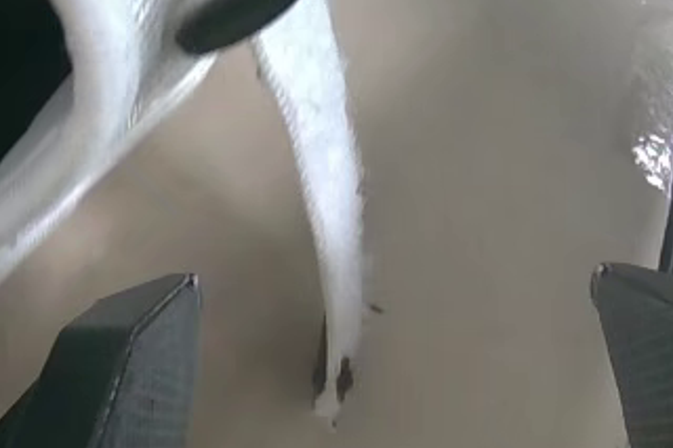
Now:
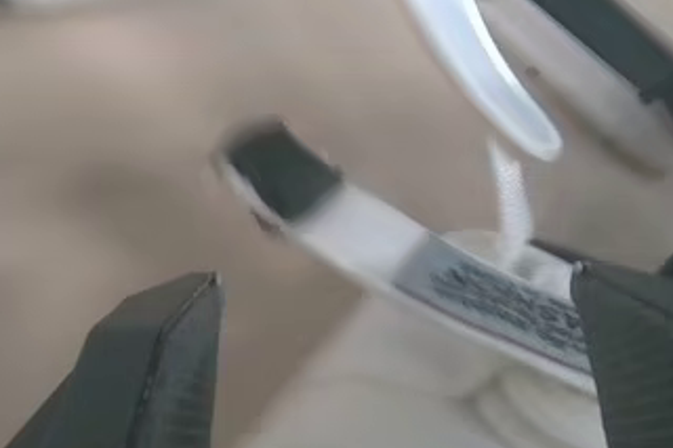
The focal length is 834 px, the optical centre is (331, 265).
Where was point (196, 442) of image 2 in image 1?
on the gripper
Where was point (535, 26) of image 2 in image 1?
out of view
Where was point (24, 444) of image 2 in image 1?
on the gripper
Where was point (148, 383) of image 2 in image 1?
on the gripper
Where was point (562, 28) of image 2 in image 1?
out of view
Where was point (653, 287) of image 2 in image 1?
on the gripper
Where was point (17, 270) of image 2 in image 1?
out of view
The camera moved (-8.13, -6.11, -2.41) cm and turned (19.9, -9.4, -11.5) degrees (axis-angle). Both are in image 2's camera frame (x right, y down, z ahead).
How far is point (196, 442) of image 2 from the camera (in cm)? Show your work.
Match in image 1: it moves with the camera, so can't triangulate
Depth by eye ≈ 8.2 cm
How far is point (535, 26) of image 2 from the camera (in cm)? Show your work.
Match in image 1: out of view, so can't triangulate
Depth by eye ≈ 34.8 cm
